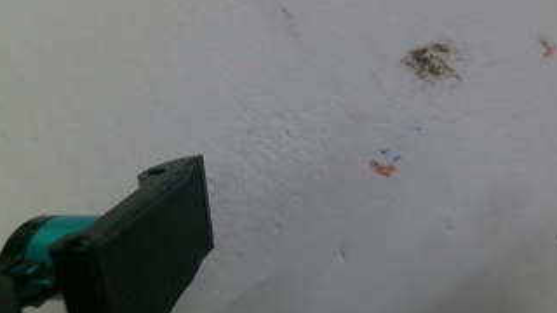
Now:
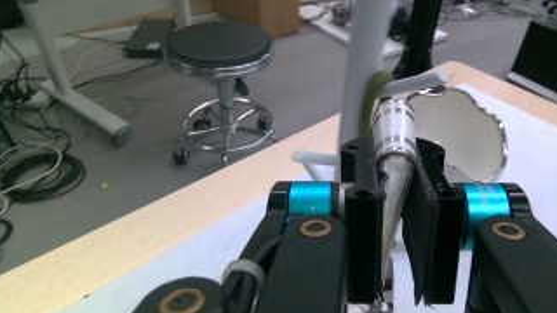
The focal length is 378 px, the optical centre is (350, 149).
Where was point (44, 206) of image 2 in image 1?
out of view
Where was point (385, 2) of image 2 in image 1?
out of view
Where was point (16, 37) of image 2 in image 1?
out of view
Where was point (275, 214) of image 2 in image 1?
on the gripper
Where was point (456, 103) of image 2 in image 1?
out of view
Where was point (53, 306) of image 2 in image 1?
out of view
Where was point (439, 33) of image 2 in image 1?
out of view
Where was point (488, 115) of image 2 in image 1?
out of view
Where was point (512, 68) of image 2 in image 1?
out of view
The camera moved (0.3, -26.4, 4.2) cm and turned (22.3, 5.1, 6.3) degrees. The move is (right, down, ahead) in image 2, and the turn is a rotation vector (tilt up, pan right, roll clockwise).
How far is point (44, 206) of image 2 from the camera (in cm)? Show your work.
Same point in image 1: out of view, so can't triangulate
Depth ≈ 110.3 cm
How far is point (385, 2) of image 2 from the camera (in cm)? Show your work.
Same point in image 1: out of view, so can't triangulate
Depth ≈ 18.9 cm
